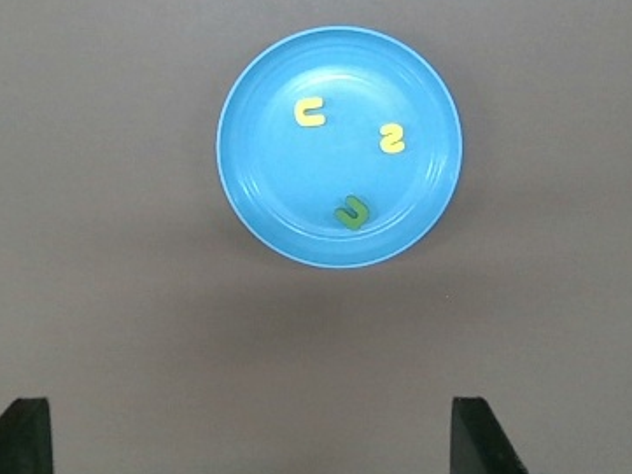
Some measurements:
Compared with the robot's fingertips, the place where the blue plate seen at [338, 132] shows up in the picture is higher.
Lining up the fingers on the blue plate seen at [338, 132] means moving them 4.5 cm to the right and 4.7 cm up.
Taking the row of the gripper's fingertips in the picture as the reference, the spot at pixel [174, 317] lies above it.
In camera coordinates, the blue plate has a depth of 56.5 cm.
